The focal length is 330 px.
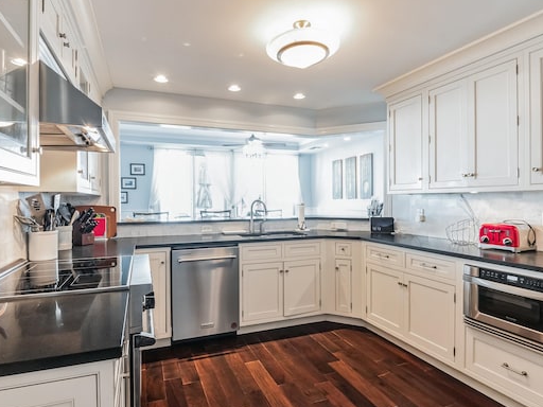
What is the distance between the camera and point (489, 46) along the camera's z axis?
235 centimetres

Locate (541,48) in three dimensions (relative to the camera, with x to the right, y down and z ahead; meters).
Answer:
(1.69, -0.98, 2.11)

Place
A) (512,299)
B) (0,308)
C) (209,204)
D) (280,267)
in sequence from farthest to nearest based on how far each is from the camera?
(209,204)
(280,267)
(512,299)
(0,308)

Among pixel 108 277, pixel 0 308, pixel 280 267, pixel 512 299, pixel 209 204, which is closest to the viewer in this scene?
pixel 0 308

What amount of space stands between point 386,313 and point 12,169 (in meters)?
2.93

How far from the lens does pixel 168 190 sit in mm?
6284

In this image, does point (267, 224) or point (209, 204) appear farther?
point (209, 204)

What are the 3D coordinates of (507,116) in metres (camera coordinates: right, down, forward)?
(1.61, -0.60, 2.31)

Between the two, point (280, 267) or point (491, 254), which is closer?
point (491, 254)

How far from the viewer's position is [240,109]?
12.1 ft

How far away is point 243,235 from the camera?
3595mm

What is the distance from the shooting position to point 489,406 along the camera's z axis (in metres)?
2.11

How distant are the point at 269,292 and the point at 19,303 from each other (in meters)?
2.31

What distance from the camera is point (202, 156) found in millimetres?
6492

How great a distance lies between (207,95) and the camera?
3.45 meters

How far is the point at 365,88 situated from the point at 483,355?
8.06ft

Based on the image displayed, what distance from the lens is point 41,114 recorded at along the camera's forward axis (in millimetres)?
1200

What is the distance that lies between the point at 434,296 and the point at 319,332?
1184 mm

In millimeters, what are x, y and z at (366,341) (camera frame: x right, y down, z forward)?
(853, 1249, 3029)

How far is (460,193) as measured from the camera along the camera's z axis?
115 inches

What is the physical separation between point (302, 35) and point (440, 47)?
1156 millimetres

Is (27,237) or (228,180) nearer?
(27,237)

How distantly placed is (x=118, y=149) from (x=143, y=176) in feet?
10.1
